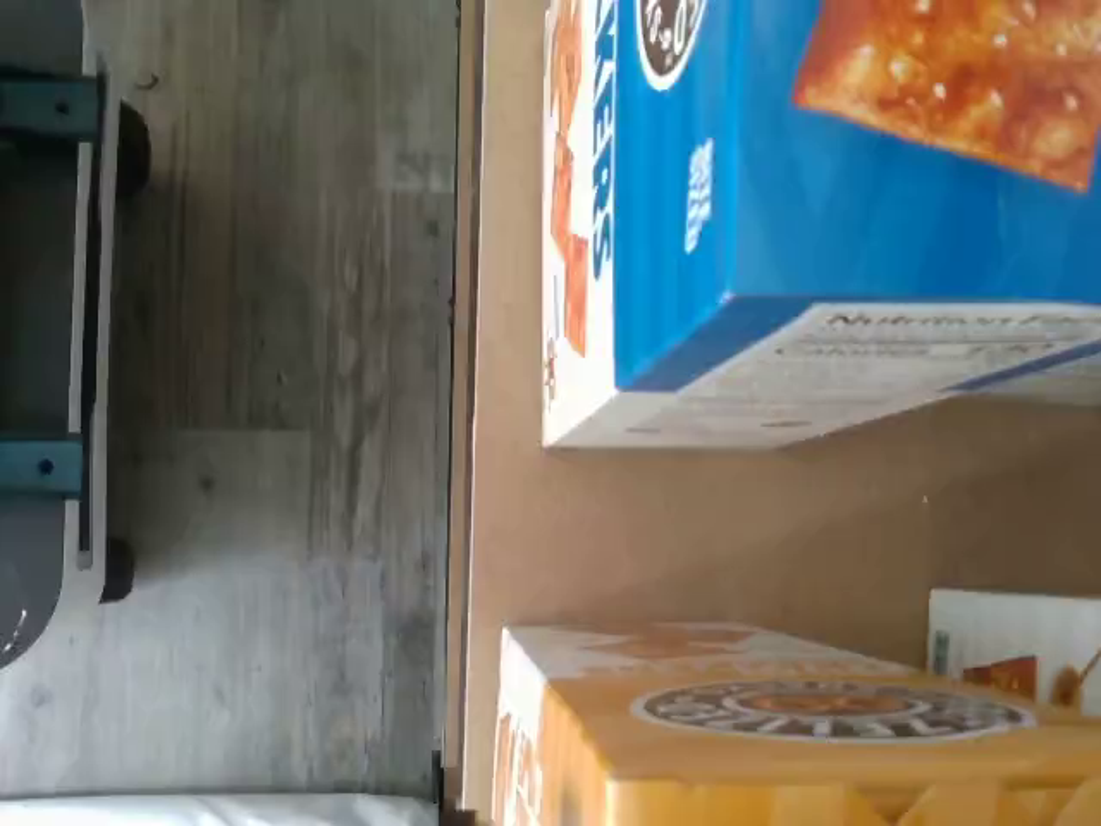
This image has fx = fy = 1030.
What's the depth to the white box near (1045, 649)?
around 10.3 inches
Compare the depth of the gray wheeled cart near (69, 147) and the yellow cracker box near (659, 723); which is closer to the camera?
the yellow cracker box
